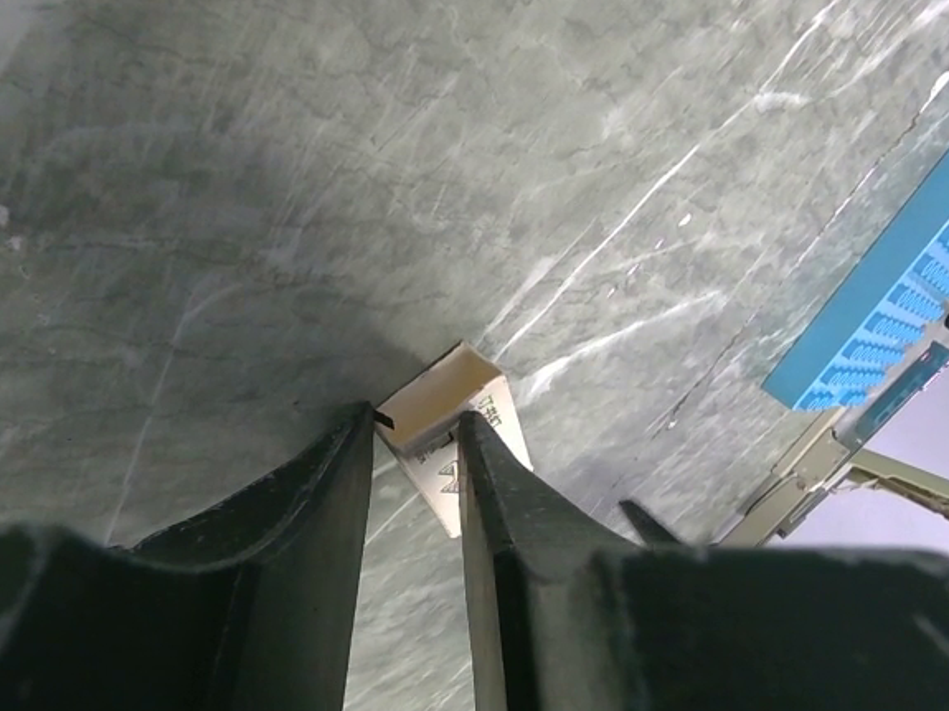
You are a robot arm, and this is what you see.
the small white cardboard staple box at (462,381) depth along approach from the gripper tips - 7 millimeters
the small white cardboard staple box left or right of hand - right
